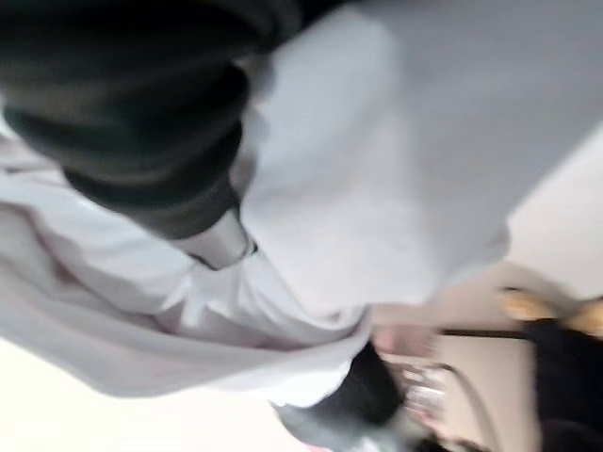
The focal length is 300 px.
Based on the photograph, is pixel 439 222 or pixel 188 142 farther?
pixel 439 222

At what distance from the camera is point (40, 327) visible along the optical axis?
0.125 meters

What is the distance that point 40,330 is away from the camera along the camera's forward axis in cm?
12.5

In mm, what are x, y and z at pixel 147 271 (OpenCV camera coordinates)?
(-62, 14, 132)

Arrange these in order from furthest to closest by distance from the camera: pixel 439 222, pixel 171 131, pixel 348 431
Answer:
pixel 348 431
pixel 439 222
pixel 171 131

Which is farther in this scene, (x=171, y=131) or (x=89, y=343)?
(x=89, y=343)

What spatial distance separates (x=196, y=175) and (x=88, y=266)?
0.286 ft

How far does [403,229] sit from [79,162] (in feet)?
0.306

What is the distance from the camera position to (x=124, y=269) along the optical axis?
0.433ft

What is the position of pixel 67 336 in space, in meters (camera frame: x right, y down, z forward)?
(-0.094, 0.041, 0.128)

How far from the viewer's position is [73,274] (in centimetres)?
13.3

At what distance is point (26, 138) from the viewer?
6.5cm

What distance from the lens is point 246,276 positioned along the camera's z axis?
0.121 meters

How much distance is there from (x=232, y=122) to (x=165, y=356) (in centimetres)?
10.4

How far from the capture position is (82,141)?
6.3cm

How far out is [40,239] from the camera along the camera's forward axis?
0.128 meters
